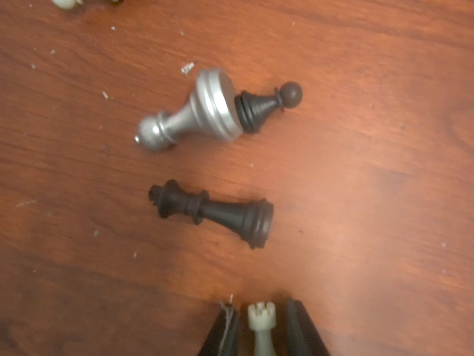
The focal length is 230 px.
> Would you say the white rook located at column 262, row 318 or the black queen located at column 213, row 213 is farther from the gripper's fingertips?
The black queen
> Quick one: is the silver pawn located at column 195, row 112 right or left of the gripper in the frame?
Left
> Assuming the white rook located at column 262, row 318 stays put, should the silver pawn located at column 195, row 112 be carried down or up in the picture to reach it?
Down
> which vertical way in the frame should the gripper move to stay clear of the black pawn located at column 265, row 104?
Down
